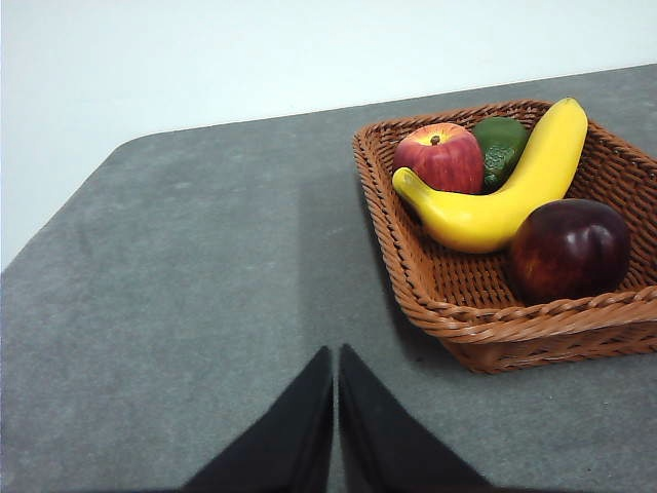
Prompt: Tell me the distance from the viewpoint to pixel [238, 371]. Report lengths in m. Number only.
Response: 0.281

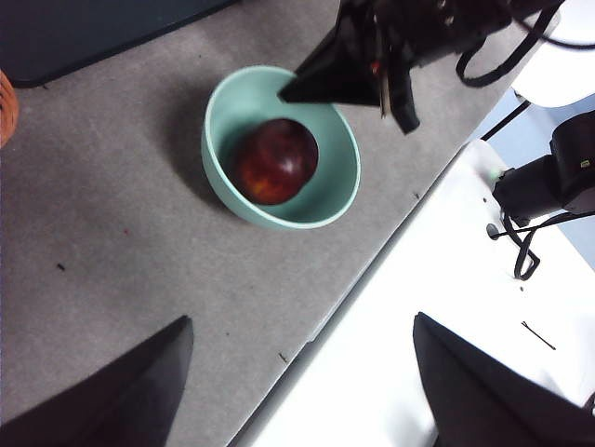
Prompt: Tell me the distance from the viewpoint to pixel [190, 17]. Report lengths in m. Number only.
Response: 0.349

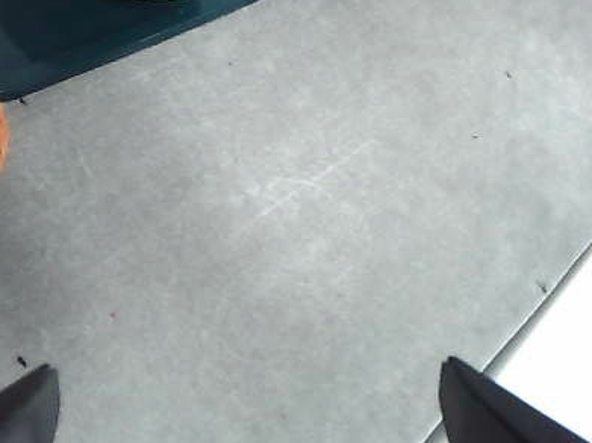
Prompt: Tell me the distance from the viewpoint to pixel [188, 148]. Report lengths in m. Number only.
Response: 0.353

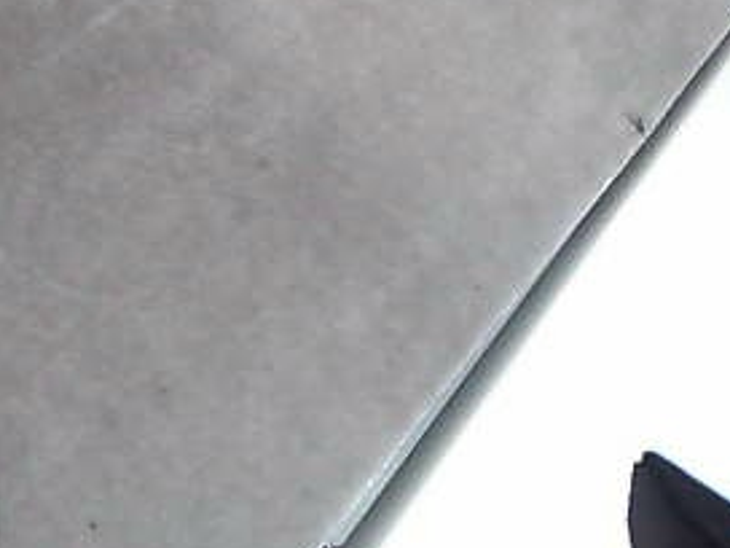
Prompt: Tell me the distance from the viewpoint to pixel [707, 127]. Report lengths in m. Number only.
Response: 0.452

